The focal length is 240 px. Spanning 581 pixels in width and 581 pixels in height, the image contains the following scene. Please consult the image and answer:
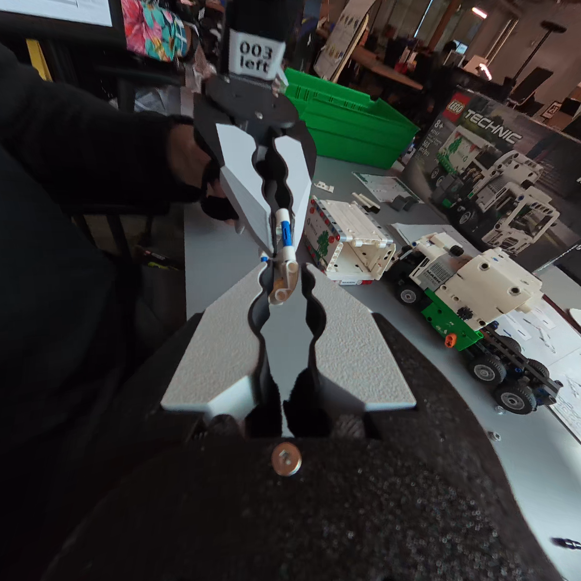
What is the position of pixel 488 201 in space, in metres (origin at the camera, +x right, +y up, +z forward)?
(0.369, 0.166, 0.454)

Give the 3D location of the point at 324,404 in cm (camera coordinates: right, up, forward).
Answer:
(1.0, -3.4, 7.3)

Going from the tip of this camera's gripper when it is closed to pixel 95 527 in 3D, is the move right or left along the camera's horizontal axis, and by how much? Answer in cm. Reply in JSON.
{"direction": "left", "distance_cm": 3.2}

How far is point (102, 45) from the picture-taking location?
420 mm

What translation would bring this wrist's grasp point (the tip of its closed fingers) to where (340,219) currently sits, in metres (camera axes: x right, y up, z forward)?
(0.060, 0.068, 0.134)

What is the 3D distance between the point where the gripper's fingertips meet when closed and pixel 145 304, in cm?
25.9

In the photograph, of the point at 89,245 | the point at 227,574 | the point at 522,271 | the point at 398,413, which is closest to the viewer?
the point at 227,574

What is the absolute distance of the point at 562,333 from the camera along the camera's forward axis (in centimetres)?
35.7

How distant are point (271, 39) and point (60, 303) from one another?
27.2 centimetres

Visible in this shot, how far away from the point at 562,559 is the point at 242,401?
11.66 inches

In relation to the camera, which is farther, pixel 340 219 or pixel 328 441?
pixel 340 219

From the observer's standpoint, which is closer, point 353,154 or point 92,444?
point 92,444

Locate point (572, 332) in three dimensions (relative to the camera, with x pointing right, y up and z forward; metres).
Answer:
(0.421, -0.063, 0.364)

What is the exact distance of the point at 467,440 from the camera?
0.184ft

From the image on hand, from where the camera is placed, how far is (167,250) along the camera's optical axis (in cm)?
116.2

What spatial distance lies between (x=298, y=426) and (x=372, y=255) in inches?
8.56

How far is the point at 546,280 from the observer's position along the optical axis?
0.48 m

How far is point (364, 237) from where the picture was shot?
26.9cm

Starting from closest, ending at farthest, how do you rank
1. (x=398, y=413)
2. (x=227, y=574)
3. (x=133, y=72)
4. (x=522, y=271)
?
(x=227, y=574)
(x=398, y=413)
(x=522, y=271)
(x=133, y=72)

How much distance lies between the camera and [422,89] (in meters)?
2.64

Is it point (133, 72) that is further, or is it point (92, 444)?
point (133, 72)

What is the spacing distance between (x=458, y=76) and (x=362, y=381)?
2.55 meters

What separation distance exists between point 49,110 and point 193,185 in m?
0.16

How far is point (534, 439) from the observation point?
0.24 m

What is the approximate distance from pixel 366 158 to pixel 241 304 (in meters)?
0.63

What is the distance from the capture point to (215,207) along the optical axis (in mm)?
213

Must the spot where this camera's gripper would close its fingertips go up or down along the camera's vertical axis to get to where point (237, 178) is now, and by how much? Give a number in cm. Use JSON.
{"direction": "up", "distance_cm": 5.4}
